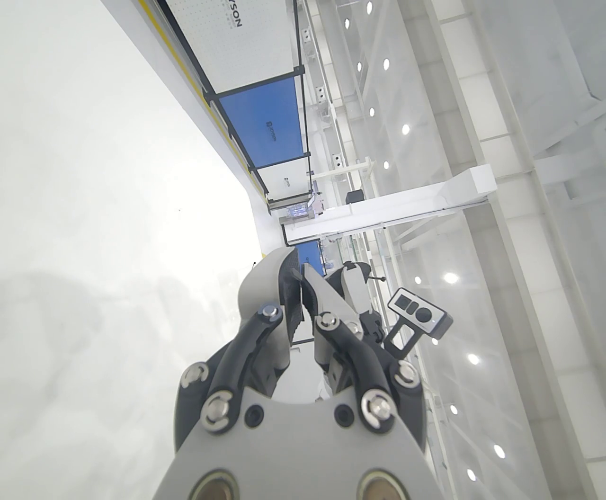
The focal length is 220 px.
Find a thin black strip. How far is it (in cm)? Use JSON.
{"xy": [299, 70], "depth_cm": 173.1}
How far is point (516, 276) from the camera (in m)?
2.251
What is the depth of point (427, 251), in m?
3.733
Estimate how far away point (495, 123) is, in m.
2.363
